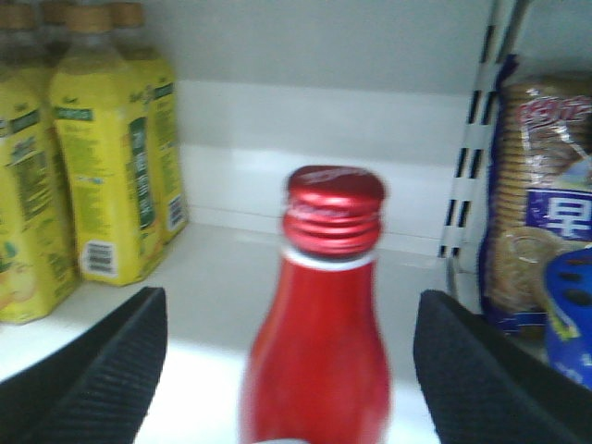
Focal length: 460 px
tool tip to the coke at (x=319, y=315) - 0.8 cm
